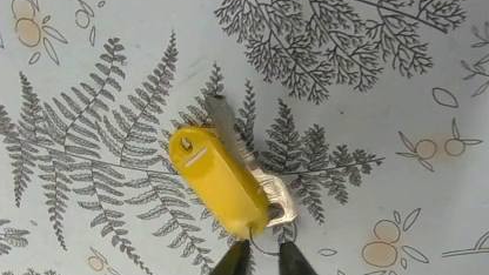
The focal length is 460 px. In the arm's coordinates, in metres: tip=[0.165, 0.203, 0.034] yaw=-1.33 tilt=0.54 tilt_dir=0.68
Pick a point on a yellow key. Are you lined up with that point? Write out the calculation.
Yellow key: at (225, 186)
Spot straight below the gripper: (283, 218)
Error right in the picture ~ -0.018 m
Error up in the picture ~ 0.015 m
Picture right, in the arm's axes = (cos(yaw), sin(yaw)) = (cos(-1.33), sin(-1.33)) = (0.238, -0.971)
Picture up, in the arm's axes = (-sin(yaw), cos(yaw)) = (0.971, 0.238)
Move = error right * picture right + error up * picture up = -0.018 * (0.238, -0.971) + 0.015 * (0.971, 0.238) = (0.010, 0.021) m
New position = tip + move = (0.165, 0.203) + (0.010, 0.021) = (0.175, 0.224) m
Distance to move = sqrt(0.010**2 + 0.021**2) = 0.023 m
Lined up (within 0.02 m)? 0.023 >= 0.02, so no
